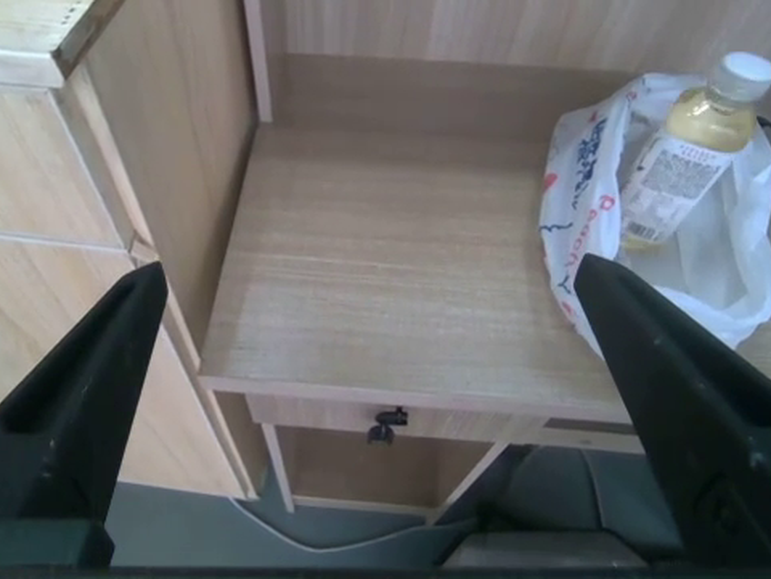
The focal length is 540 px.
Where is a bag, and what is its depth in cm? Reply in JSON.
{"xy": [713, 271], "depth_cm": 47.0}
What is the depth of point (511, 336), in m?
0.45
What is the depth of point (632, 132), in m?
0.56
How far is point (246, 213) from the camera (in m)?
0.53
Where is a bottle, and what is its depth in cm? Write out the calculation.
Location: (685, 158)
Edges: (664, 126), (722, 174)
Size in pixels = sqrt((722 - 664)**2 + (174 - 126)**2) = 75 px
Real size ~ 5.9 cm
Depth = focal length * real size / size in pixels = 540 * 5.9 / 75 = 42.5 cm
